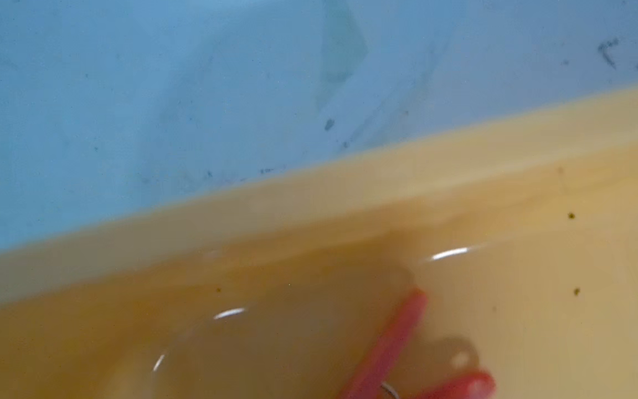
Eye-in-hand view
Point (366, 253) lies at roughly 3.8 inches from the camera.
Point (322, 364) lies at a distance from point (38, 32) of about 4.6 inches.
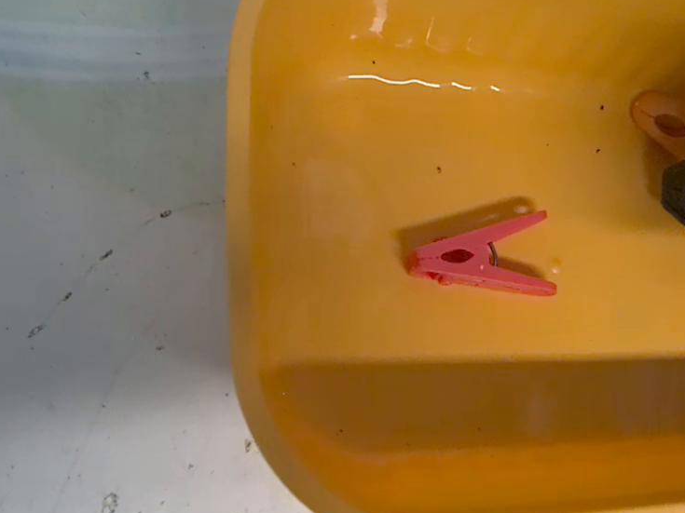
Point (464, 178) lies at roughly 9.3 inches from the camera.
Point (485, 142) lies at a distance from point (464, 178) of about 0.6 inches.
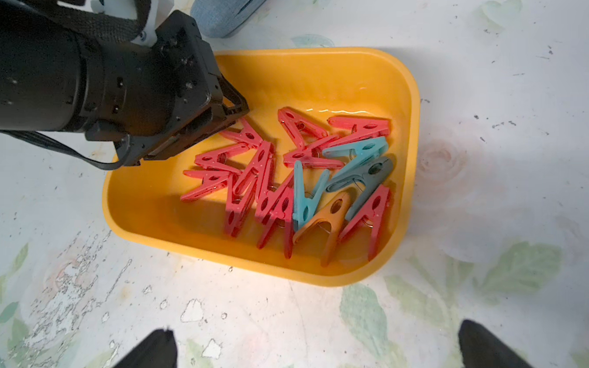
Point (455, 247) lies at roughly 8.7 inches from the camera.
Point (272, 303) lies at a distance from point (111, 108) of about 6.9 inches.
